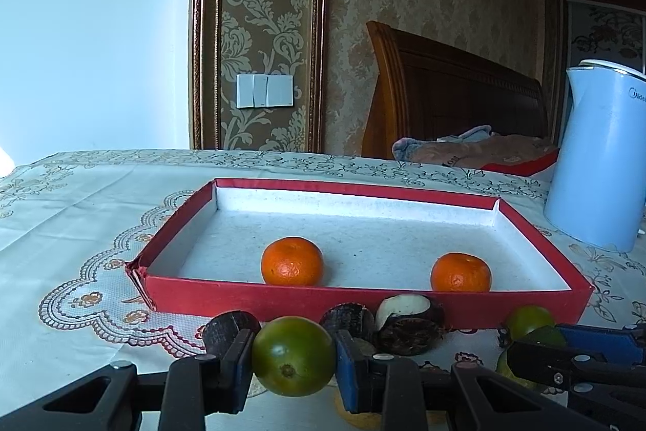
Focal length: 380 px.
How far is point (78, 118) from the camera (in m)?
0.78
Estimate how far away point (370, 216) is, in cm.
39.6
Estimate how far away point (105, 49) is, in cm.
74.6
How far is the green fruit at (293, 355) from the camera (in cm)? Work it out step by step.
Real size ≈ 3.0 cm
Edge pixels: (293, 316), (293, 395)
Size in the image = 395 - 316 = 79 px
Distance from the camera = focal length · real size / size in the image = 380 · 3.0 / 79 = 14.4 cm
